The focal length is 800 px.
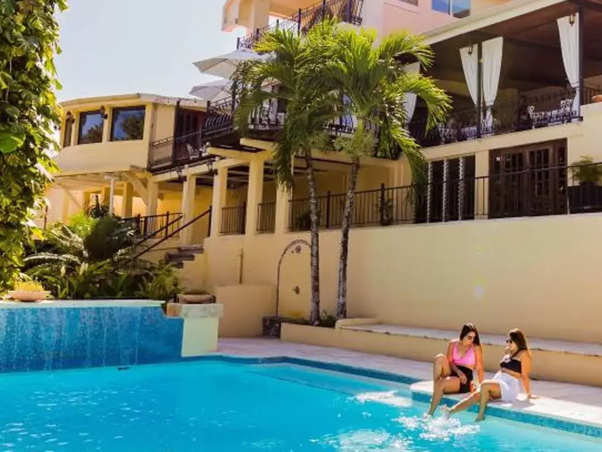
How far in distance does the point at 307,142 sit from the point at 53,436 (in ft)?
23.4

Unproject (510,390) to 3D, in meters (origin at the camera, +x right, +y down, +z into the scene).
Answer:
(2.37, 1.84, 8.81)

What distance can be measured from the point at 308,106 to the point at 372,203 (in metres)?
4.42

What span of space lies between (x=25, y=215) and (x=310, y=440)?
6.91 m

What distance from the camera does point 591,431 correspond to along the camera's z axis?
24.2ft

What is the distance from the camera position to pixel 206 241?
2182 cm

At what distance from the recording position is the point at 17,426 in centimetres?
968

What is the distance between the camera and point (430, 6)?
21.4 m

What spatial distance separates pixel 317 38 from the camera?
14576 mm

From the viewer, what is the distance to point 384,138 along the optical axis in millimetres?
14605

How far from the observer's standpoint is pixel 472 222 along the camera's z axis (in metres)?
13.6

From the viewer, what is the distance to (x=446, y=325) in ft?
46.3

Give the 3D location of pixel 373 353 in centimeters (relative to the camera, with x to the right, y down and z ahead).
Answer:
(131, 214, 1377)

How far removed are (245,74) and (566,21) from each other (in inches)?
247

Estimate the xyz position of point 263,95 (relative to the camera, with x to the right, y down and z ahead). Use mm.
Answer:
(-606, -2454, 15162)

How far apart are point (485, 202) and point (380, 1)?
6.76 meters

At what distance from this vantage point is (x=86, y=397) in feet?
38.1

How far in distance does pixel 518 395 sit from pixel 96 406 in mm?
5306
